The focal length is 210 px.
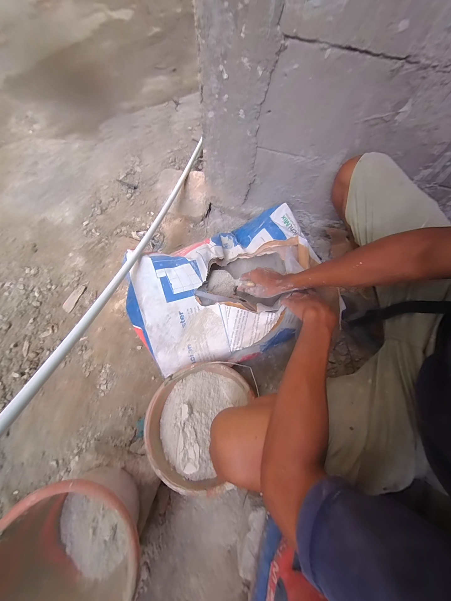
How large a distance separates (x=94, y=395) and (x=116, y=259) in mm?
454

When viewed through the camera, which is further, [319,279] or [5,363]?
[5,363]

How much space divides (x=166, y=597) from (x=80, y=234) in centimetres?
108.2

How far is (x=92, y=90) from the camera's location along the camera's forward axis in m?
1.26

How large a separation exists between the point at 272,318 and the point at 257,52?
0.54 meters

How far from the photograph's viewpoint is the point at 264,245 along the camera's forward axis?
641mm

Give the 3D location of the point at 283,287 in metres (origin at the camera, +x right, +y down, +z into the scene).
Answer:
(0.145, -0.033, 0.519)

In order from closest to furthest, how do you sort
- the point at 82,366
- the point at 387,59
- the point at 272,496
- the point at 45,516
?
the point at 272,496, the point at 387,59, the point at 45,516, the point at 82,366

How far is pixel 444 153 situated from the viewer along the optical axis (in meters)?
0.49

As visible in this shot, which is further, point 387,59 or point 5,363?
point 5,363

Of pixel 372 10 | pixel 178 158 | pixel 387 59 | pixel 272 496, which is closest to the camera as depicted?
pixel 272 496

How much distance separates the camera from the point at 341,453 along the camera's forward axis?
302 mm

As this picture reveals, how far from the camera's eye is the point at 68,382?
629mm

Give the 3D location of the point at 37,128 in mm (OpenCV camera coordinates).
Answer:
(-937, -855, 1034)

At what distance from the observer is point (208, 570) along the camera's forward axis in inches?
19.05

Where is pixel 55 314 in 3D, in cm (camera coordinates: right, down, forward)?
(-57.7, 4.7, 70.7)

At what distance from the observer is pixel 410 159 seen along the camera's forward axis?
1.695ft

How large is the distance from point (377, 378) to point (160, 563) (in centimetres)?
64.1

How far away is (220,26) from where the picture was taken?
0.38 m

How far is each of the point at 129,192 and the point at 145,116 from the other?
525 millimetres

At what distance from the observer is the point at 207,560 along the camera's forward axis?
1.611ft

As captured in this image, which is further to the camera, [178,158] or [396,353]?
[178,158]

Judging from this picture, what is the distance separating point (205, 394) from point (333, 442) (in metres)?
0.27
